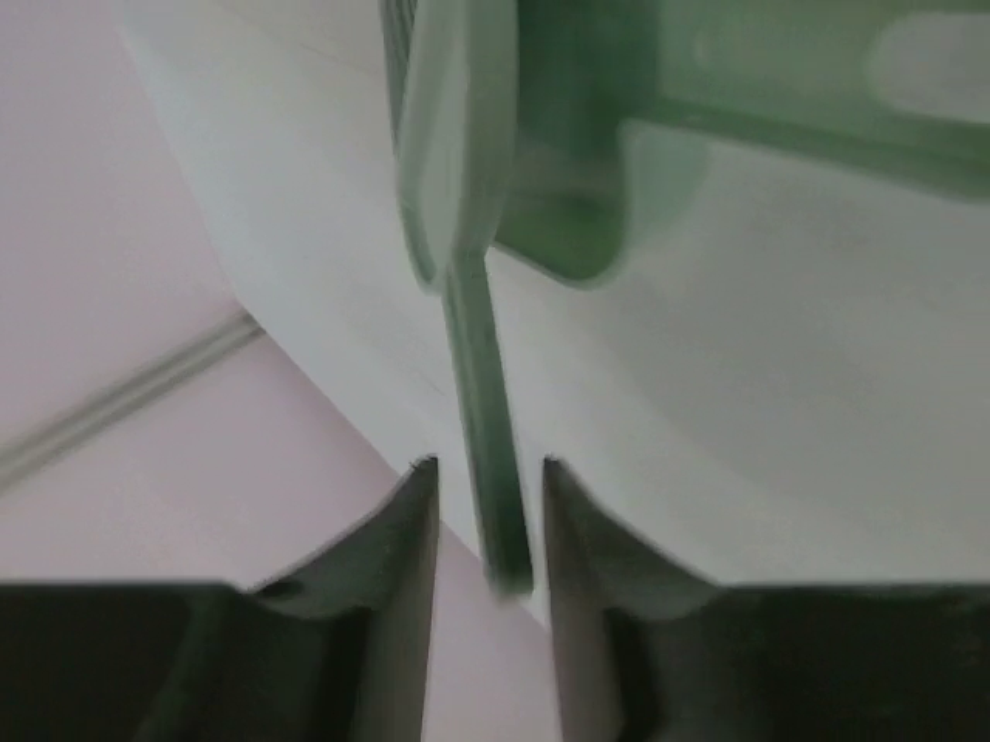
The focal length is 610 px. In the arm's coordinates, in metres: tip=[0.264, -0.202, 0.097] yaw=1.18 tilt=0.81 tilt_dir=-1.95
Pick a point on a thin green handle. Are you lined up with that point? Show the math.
Thin green handle: at (484, 387)
Where the gripper would land, going straight down: (492, 447)
Error right in the picture: about -0.008 m
Error up in the picture: about 0.012 m
Picture right, in the arm's axes = (cos(yaw), sin(yaw)) = (cos(1.18), sin(1.18)) = (0.381, 0.925)
Picture up, in the arm's axes = (-sin(yaw), cos(yaw)) = (-0.925, 0.381)
Move = error right * picture right + error up * picture up = -0.008 * (0.381, 0.925) + 0.012 * (-0.925, 0.381) = (-0.014, -0.003) m
Goal = tip + move = (0.264, -0.202) + (-0.014, -0.003) = (0.250, -0.205) m
Distance to move = sqrt((-0.014)^2 + (-0.003)^2) = 0.014 m
Lined up (within 0.02 m)? 0.014 < 0.02, so yes
